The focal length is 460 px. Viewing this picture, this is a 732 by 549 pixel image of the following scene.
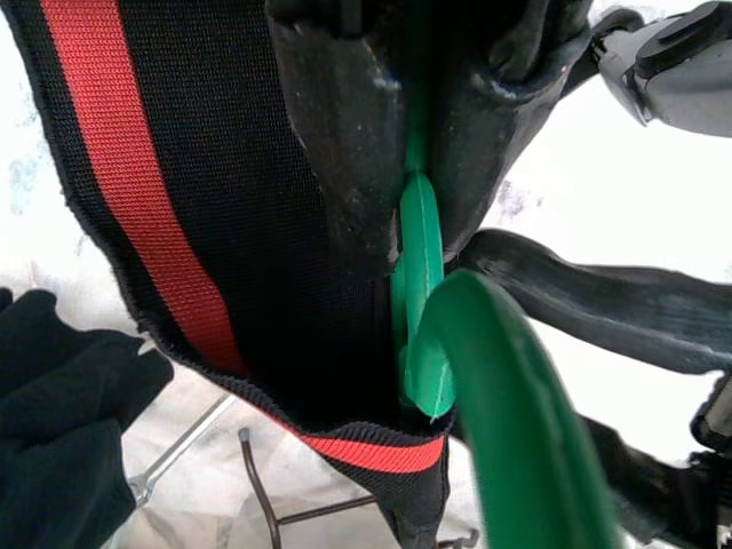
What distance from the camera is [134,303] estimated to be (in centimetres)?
9.3

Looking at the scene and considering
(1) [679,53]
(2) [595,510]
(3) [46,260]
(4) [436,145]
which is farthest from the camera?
(3) [46,260]

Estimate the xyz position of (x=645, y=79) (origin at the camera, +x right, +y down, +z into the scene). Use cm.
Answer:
(25.5, -18.2, 41.2)

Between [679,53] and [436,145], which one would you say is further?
[679,53]

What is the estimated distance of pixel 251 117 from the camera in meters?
0.09

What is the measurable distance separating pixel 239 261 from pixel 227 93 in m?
0.04

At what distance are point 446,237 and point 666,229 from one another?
997 millimetres

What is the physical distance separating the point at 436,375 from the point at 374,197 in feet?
0.09

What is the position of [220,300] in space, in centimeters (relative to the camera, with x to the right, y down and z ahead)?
(-3.3, 0.5, 10.1)

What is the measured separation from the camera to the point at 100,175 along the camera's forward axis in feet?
0.29

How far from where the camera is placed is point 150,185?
0.09 m

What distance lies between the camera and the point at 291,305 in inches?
4.22

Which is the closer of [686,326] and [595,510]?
[595,510]

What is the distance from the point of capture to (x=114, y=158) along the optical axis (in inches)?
3.52

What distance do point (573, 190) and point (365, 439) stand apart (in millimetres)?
888

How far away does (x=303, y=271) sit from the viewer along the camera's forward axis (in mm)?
103

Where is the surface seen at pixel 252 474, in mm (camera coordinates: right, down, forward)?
(-273, 467, 1077)

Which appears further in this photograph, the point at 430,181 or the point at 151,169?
the point at 151,169

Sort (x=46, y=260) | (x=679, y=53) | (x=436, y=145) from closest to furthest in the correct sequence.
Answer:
(x=436, y=145) → (x=679, y=53) → (x=46, y=260)

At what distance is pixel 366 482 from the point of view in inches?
4.02

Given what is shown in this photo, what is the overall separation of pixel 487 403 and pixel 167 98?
8.3 cm

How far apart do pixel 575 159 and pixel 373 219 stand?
881 mm

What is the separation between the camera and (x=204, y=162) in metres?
0.09
